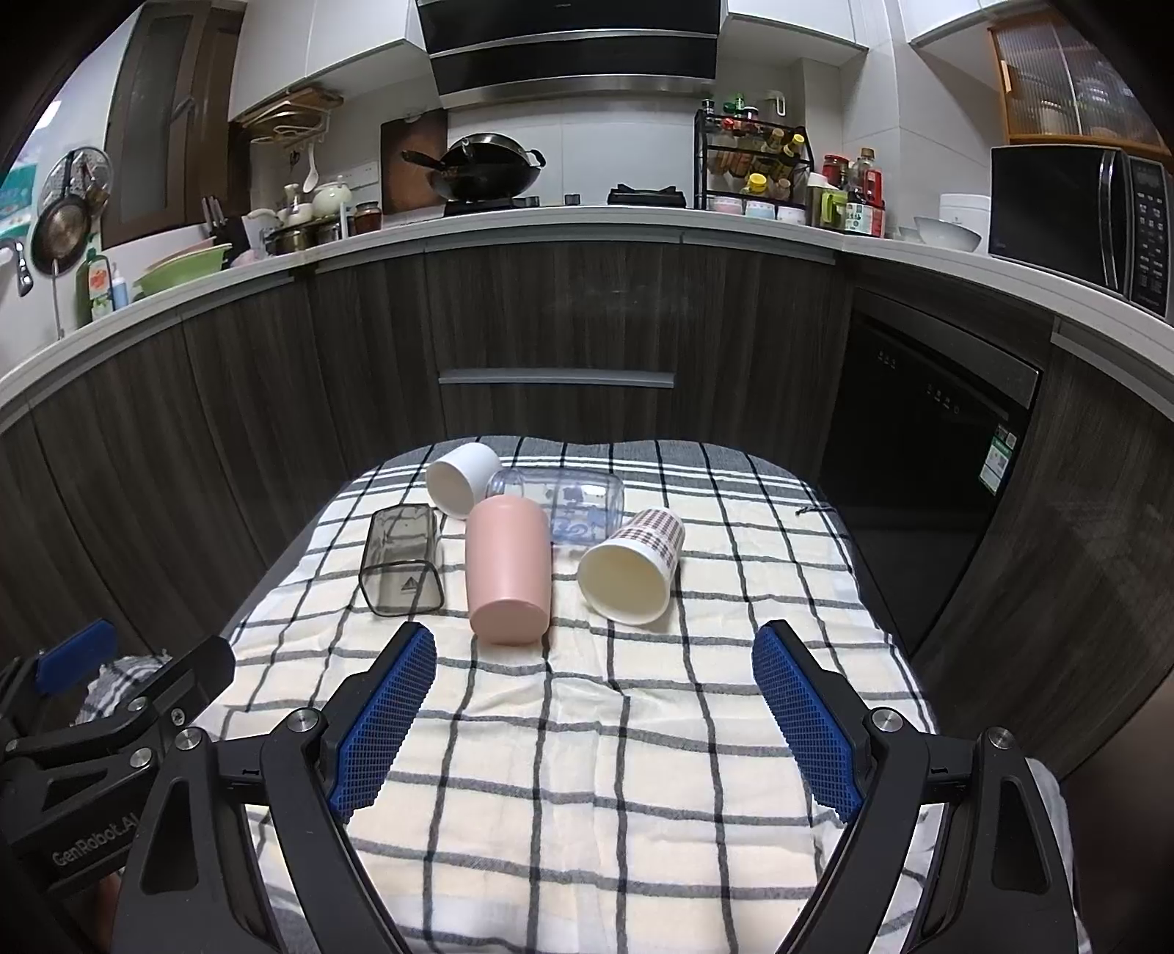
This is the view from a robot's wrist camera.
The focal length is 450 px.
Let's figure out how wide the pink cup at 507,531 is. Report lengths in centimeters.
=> 6.5cm
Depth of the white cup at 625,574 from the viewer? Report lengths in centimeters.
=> 33.3cm
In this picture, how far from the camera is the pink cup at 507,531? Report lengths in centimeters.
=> 34.6cm
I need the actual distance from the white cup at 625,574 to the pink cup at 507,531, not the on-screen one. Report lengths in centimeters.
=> 9.6cm
